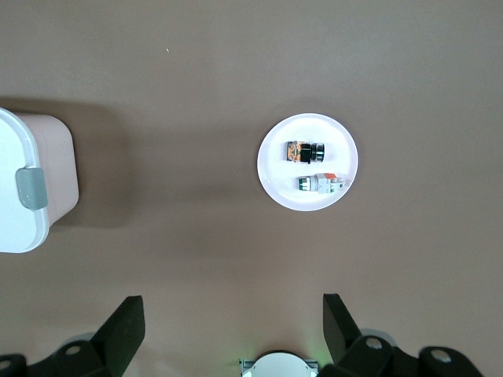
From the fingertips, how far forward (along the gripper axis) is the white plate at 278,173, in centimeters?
Roughly 42.8 cm ahead of the tips.
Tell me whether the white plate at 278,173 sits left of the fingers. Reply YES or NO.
NO
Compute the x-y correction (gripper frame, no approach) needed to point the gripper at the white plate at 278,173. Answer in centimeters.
Move 6.3 cm to the right and 4.2 cm up.
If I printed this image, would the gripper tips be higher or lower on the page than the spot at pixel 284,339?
The gripper tips are higher in the image.
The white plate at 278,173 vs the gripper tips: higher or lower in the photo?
The white plate at 278,173 is higher in the photo.
